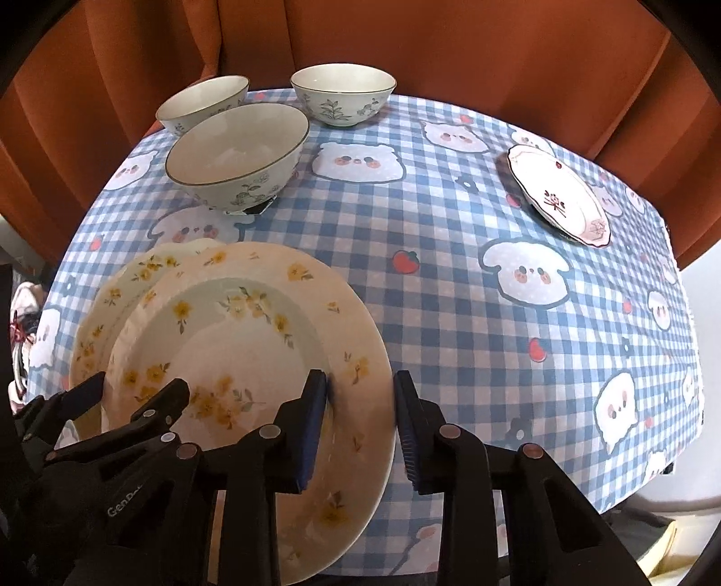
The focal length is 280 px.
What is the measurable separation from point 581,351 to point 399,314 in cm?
20.1

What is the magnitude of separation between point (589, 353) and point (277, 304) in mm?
297

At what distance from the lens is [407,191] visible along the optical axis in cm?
26.6

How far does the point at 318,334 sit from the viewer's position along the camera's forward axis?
0.11m

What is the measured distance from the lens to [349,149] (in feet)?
0.94

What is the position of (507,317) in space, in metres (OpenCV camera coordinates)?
(0.131, 0.007, 0.220)

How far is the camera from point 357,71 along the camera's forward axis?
0.28 meters

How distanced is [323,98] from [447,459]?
32.3 centimetres

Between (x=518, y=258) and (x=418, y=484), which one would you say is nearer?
(x=418, y=484)

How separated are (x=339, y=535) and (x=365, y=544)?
0.10 metres

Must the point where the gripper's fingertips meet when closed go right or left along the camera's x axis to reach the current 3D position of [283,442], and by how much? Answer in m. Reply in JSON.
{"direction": "left", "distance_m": 0.023}

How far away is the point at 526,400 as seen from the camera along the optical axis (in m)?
0.19

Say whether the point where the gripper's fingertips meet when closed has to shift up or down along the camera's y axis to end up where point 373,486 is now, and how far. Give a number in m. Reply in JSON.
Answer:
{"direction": "down", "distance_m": 0.029}

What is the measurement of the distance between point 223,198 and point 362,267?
124mm

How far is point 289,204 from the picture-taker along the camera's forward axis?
9.70 inches

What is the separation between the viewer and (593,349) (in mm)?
216

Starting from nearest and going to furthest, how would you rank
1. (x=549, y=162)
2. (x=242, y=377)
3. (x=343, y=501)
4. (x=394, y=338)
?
(x=343, y=501), (x=242, y=377), (x=394, y=338), (x=549, y=162)

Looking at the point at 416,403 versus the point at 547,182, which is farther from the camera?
the point at 547,182

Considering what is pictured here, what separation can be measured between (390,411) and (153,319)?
0.443 ft

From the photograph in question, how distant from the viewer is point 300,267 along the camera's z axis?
12.7 centimetres

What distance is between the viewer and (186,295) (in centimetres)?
12.8

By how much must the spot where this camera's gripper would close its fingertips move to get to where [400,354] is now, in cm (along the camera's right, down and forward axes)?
(2.9, -0.4, 7.1)

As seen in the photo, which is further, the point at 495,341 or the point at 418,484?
the point at 495,341

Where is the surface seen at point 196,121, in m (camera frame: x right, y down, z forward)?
(-0.183, -0.212, 0.220)

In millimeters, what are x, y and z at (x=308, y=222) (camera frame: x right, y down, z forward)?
(-45, -78, 239)

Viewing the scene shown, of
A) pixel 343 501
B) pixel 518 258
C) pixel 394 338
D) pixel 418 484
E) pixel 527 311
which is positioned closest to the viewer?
pixel 418 484

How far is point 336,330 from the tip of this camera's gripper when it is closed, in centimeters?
3.3
